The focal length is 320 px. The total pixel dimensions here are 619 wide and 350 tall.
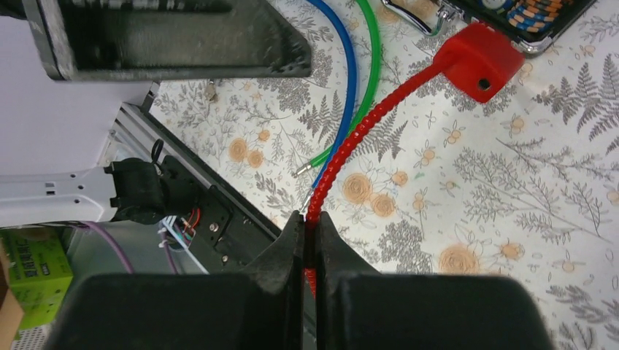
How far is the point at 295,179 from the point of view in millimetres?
458

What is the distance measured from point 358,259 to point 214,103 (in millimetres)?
521

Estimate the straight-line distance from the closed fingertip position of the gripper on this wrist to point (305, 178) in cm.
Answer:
30.2

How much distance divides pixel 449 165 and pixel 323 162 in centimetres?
15.9

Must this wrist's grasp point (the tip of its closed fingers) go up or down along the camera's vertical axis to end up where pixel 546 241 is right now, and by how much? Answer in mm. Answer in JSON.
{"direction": "down", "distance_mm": 45}

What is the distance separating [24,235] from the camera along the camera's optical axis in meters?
0.72

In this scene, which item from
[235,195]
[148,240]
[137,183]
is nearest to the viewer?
[137,183]

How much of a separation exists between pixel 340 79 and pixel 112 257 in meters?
0.60

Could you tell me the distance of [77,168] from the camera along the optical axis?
70.0cm

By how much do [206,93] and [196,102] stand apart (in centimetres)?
3.1

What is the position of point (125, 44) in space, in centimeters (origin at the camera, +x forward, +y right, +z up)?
(10.8, -6.4, 4.6)

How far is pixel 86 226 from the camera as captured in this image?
71.6 centimetres

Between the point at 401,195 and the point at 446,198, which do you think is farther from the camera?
the point at 401,195

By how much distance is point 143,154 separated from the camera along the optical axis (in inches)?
24.97

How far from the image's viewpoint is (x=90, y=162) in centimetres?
71.7

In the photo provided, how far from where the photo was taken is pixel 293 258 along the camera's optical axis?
0.09m

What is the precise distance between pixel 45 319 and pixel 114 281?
960mm

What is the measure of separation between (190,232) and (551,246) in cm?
51.4

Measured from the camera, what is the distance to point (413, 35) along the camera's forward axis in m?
0.39

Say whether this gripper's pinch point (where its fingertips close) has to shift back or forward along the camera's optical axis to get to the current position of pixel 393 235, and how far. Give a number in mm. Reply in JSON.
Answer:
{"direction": "forward", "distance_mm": 236}

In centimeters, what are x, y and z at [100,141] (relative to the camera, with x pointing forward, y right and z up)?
(70.4, -47.8, 8.3)

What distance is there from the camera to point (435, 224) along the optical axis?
36.3 cm

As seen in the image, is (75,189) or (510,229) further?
(75,189)

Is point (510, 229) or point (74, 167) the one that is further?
point (74, 167)

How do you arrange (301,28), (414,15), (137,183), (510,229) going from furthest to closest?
(301,28)
(137,183)
(414,15)
(510,229)

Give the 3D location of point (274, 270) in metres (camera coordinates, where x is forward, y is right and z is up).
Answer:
(0.079, -0.010, -0.023)

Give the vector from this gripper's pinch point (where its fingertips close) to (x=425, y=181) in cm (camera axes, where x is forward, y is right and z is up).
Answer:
(22.2, 13.4, 1.5)
